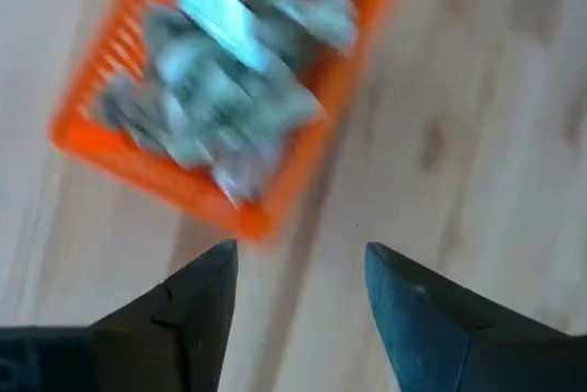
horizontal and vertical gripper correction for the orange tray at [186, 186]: 52 millimetres to the left, then 3 millimetres up.
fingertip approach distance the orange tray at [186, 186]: 64 millimetres.
